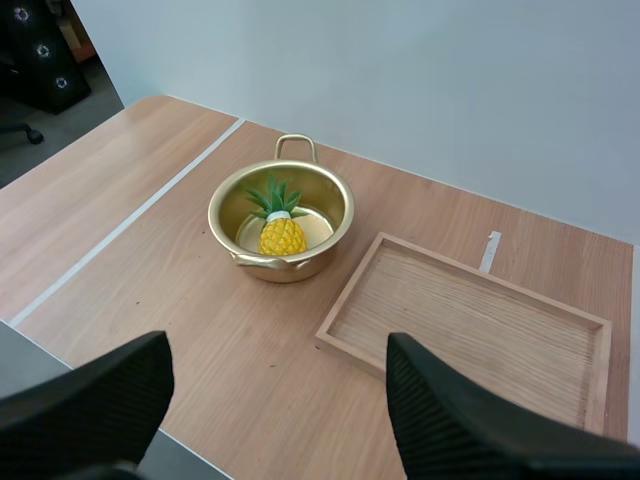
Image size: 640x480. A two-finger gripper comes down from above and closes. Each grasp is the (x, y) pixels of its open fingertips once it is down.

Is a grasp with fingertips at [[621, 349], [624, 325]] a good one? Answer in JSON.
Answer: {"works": false, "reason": "misses"}

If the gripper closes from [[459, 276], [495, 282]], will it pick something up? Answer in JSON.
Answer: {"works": false, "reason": "too_narrow"}

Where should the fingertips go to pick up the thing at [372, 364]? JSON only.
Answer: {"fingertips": [[454, 291], [461, 253]]}

